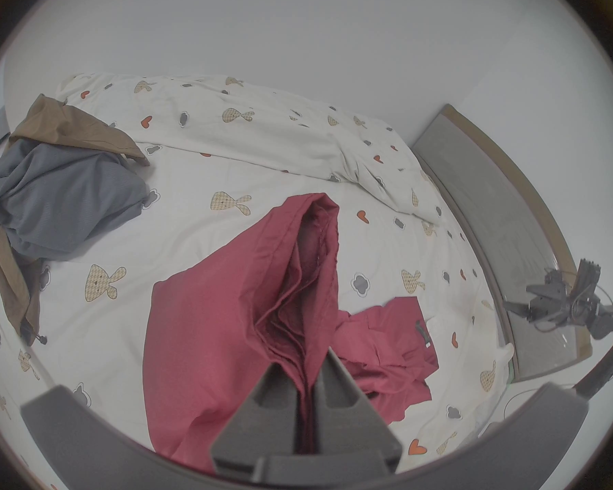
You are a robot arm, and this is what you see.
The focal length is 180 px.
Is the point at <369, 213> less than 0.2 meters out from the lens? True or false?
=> false
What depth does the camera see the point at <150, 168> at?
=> 0.297 meters
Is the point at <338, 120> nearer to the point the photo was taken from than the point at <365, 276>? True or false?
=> false
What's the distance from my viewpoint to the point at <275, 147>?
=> 0.412 meters
